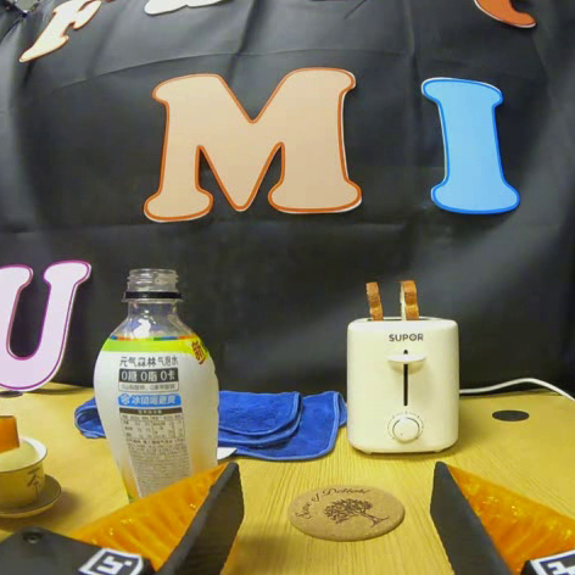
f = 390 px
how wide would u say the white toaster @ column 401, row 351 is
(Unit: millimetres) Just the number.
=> 122
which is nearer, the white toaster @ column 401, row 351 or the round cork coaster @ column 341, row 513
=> round cork coaster
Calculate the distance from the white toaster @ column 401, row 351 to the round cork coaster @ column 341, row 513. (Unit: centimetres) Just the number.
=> 20
